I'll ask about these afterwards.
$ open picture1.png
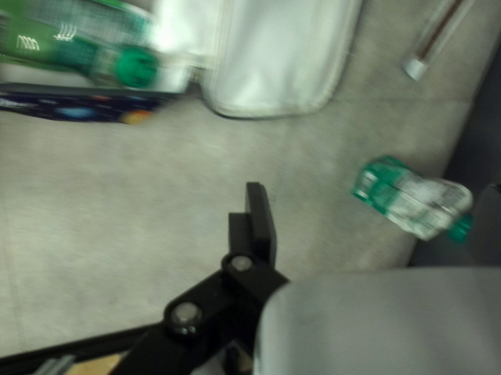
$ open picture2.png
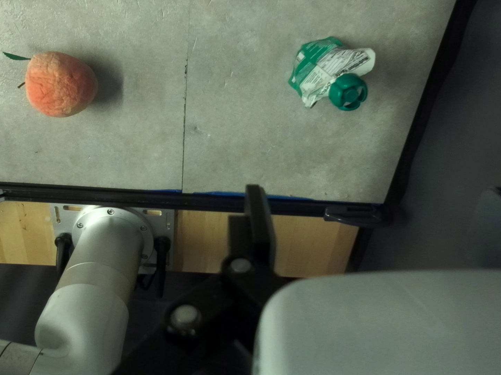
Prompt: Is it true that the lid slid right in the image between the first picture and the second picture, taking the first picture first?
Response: yes

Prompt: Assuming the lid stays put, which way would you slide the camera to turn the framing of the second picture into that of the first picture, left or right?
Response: right

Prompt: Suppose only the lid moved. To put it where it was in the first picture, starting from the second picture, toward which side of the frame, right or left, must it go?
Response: left

